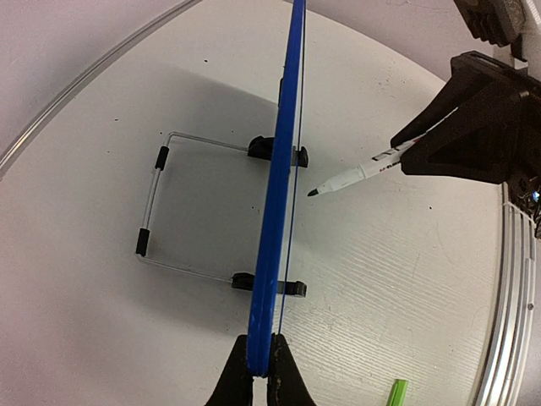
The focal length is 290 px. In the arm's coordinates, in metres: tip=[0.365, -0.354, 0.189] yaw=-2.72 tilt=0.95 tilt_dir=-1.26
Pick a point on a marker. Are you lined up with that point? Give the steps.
Marker: pixel (384, 161)
Going straight down, the gripper lands at: (236, 341)
Offset right in the picture ≈ 0.073 m
Offset up in the picture ≈ 0.094 m
Picture right, in the arm's axes = (cos(yaw), sin(yaw)) = (cos(-2.72), sin(-2.72)) = (-0.912, -0.409)
Picture up, in the arm's axes = (-sin(yaw), cos(yaw)) = (0.409, -0.912)
Move = offset right × picture right + offset up × picture up = 0.073 × (-0.912, -0.409) + 0.094 × (0.409, -0.912) = (-0.028, -0.116) m
Target = tip + move = (0.365, -0.354) + (-0.028, -0.116) = (0.337, -0.470) m
Distance to move = √((-0.028)² + (-0.116)²) = 0.119 m
Lined up (within 0.02 m)? 0.119 ≥ 0.02, so no
